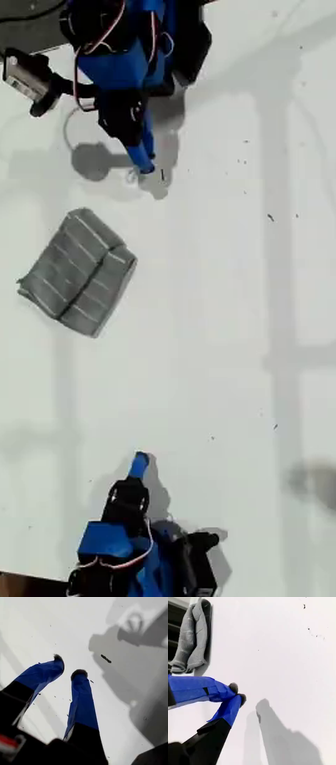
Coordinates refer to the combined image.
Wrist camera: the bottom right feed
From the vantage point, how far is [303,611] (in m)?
0.125

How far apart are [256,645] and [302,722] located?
9.6 cm

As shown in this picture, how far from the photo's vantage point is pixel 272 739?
13.4cm

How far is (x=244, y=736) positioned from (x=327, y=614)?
5.27 inches

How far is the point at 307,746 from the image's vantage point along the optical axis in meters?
0.106

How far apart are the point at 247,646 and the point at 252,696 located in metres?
0.063

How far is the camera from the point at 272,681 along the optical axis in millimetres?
144

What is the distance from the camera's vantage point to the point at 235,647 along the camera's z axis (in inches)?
8.45

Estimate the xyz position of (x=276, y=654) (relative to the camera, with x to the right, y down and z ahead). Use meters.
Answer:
(0.022, -0.024, 0.144)

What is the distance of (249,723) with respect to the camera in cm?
16.5

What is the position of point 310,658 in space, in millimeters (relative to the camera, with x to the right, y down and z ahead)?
(42, -16, 114)

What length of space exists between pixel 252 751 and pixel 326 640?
0.117m

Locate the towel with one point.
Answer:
(191, 639)

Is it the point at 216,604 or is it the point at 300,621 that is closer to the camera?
the point at 300,621

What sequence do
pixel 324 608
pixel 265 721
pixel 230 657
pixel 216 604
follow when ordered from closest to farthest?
pixel 324 608, pixel 265 721, pixel 230 657, pixel 216 604

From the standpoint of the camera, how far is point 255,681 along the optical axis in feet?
0.544

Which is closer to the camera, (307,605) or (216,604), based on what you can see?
(307,605)

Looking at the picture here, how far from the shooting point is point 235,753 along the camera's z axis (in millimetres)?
178
